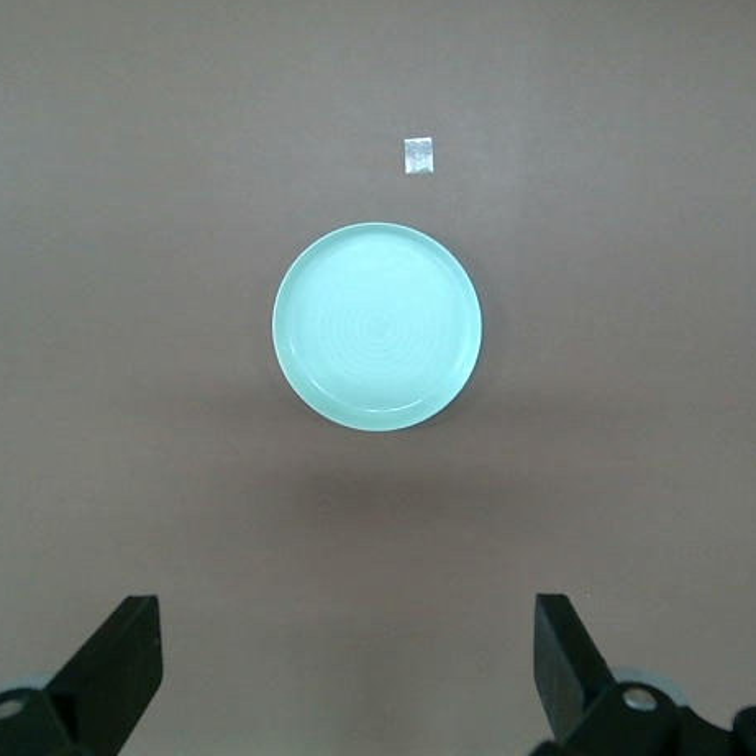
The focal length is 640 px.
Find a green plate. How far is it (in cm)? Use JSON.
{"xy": [378, 317], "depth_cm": 56.7}
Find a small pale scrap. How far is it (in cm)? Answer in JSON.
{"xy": [418, 148], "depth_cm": 54.3}
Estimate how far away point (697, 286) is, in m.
0.55
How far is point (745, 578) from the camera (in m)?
0.59
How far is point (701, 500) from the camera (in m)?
0.58
